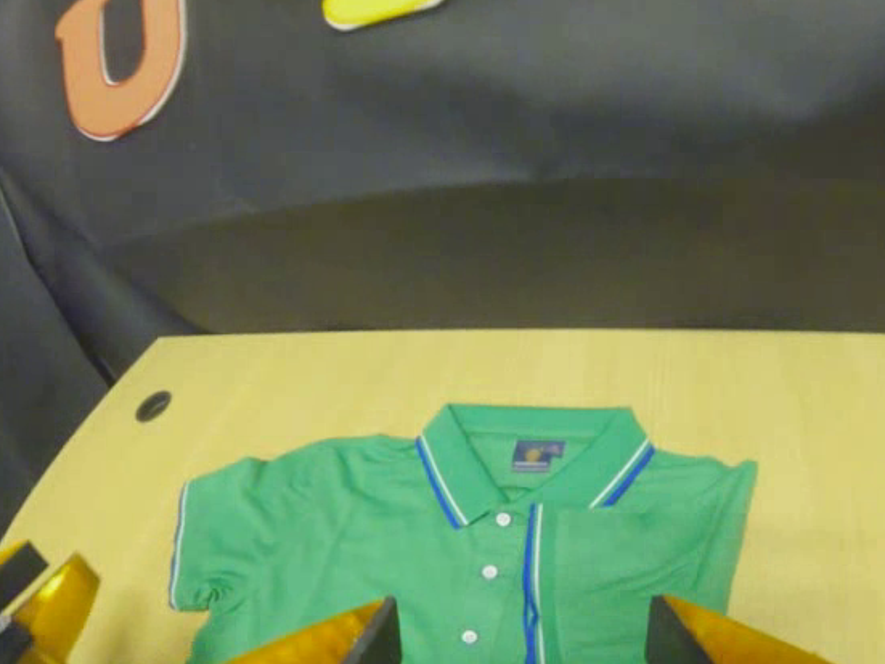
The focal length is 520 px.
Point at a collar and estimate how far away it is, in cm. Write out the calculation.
Position in the image: (599, 473)
Opposite edges: (424, 466), (643, 466)
Size in pixels = 643 - 424 = 219 px
Actual size: about 15.8 cm
Depth = focal length * actual size / size in pixels = 520 * 15.8 / 219 = 37.5 cm
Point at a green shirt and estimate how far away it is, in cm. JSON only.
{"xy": [521, 521], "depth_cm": 32.9}
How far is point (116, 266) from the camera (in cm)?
52.6
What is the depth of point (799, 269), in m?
0.382
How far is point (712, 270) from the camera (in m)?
0.405
